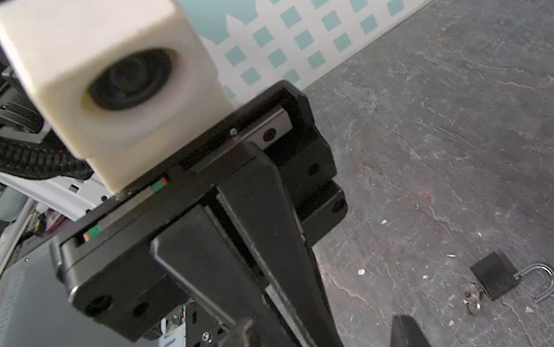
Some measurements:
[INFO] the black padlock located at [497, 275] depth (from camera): 352 millimetres.
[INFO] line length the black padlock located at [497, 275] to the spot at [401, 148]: 192 millimetres.
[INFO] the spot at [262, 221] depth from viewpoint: 133 millimetres.
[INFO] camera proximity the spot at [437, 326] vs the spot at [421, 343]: The spot at [421, 343].
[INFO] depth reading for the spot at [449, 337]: 362 millimetres.
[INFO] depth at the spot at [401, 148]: 498 millimetres.
